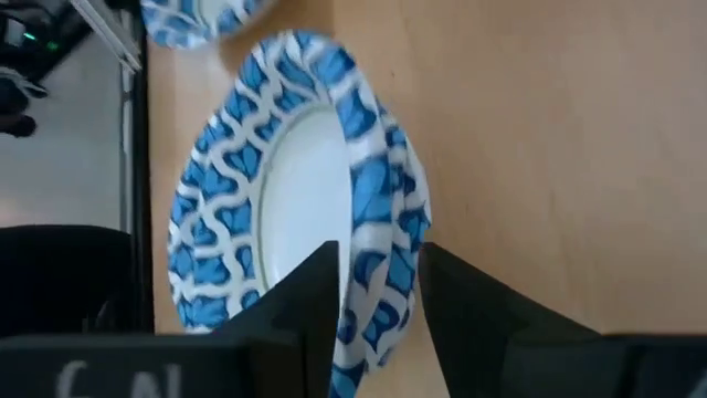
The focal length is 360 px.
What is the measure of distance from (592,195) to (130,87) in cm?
41.9

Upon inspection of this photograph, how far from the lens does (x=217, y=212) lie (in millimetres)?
221

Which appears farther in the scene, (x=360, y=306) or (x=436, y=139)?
(x=436, y=139)

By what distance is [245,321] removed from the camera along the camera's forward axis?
0.197 feet

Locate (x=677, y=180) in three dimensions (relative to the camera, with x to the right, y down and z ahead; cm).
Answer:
(12.6, -0.7, 13.7)

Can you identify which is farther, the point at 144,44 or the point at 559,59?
the point at 144,44

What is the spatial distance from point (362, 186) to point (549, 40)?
133 millimetres

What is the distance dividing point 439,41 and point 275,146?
11.1 centimetres

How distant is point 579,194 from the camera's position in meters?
0.154

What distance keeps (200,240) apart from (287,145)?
8.1cm

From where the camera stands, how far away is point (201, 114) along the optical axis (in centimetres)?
31.4

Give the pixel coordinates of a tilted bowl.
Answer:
[381,238]

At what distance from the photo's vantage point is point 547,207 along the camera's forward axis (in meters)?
0.161

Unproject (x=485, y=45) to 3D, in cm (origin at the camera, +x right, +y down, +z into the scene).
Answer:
(6.8, -8.0, 18.4)

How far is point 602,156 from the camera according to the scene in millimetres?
151

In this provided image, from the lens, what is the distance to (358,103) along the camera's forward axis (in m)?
0.110

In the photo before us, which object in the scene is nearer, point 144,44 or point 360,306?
point 360,306

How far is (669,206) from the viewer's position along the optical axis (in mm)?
138
